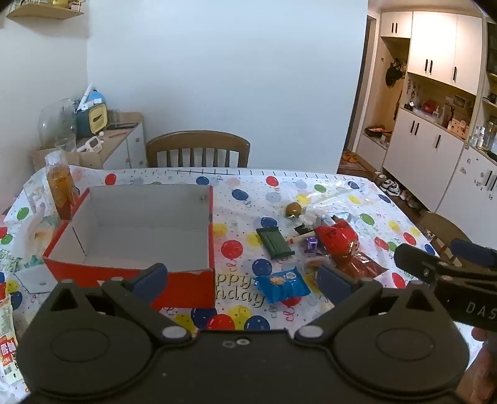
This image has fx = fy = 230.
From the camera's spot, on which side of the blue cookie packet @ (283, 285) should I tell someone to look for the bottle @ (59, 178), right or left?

Left.

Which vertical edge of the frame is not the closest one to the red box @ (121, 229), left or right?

Right.

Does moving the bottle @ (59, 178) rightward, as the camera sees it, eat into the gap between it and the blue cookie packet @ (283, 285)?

Yes.

